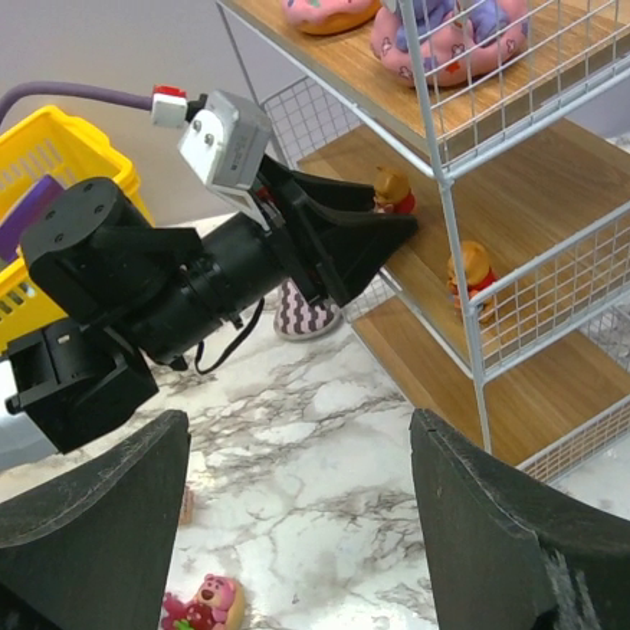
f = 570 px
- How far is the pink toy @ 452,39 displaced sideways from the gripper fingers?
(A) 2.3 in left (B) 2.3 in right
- (B)
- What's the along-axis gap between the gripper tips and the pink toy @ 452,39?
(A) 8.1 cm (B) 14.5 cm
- (B)
